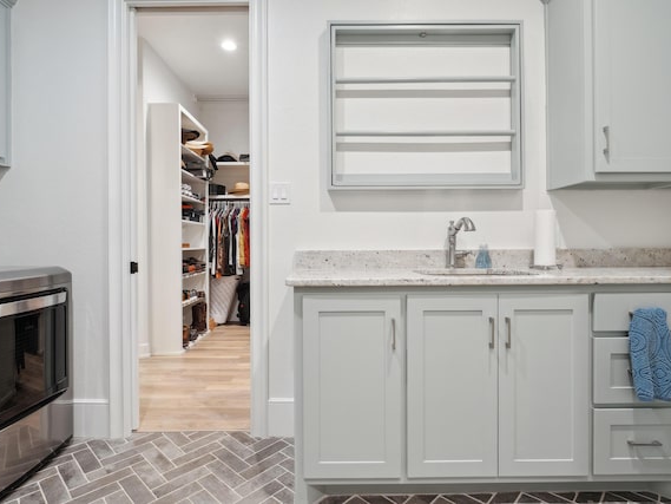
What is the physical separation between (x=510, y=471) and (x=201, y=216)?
12.4ft

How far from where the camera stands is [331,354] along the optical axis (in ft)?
5.22

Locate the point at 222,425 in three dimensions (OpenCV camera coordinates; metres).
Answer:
(-0.64, 0.97, 2.27)

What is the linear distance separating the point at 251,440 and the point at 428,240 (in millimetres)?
1398

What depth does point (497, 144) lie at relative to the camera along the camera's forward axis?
2198mm

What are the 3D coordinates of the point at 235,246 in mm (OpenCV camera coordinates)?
(-1131, -66, 4562)

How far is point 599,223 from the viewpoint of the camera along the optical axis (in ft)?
7.25

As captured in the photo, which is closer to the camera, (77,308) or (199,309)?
(77,308)

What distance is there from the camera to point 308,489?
64.3 inches

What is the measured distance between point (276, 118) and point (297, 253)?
72 cm

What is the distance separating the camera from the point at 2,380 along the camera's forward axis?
1.61 metres

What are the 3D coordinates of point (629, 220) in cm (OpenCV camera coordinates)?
(155, -17, 221)

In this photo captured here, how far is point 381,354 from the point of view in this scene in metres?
1.60

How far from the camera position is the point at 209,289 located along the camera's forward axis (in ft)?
15.9

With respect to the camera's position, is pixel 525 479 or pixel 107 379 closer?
pixel 525 479

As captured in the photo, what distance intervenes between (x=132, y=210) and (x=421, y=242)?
1553mm

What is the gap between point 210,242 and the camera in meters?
4.59

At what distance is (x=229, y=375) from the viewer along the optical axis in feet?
10.2

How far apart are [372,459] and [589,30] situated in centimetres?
205

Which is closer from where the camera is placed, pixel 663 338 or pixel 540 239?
pixel 663 338

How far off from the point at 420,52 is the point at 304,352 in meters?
1.67

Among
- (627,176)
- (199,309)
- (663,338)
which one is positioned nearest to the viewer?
(663,338)

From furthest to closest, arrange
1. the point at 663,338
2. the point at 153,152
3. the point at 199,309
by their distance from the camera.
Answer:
the point at 199,309, the point at 153,152, the point at 663,338
